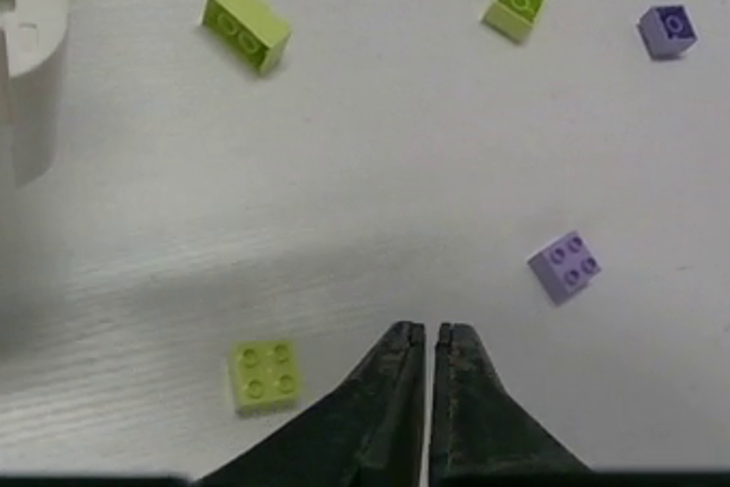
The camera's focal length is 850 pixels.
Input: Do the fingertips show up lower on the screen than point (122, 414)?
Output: no
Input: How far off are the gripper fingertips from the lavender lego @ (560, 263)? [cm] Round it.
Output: approx. 38 centimeters
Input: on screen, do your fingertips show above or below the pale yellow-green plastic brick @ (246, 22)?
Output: below
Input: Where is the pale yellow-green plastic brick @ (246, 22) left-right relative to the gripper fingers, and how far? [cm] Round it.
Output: left 12 centimeters
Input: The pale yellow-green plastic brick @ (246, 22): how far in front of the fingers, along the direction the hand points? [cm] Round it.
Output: approx. 32 centimeters
